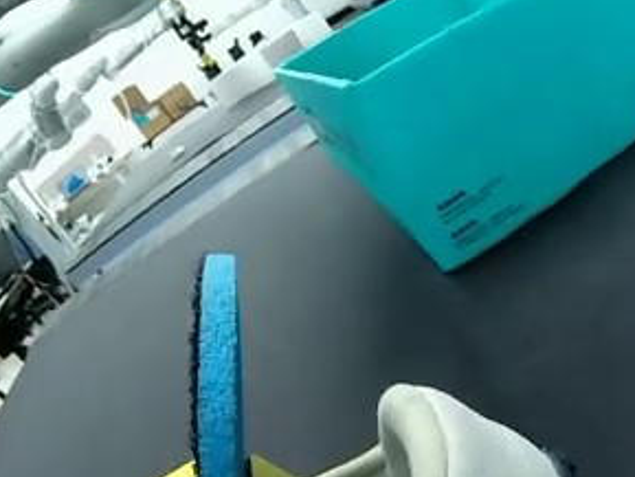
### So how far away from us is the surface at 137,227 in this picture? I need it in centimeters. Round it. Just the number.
116

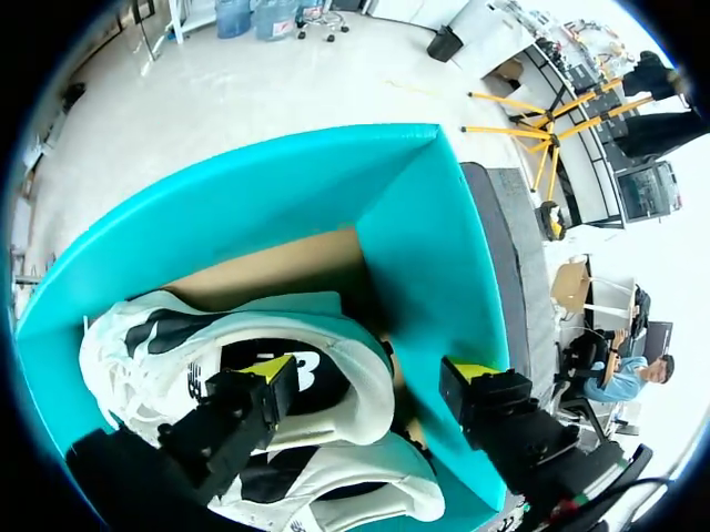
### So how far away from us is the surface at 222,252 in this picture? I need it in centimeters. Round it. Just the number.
14

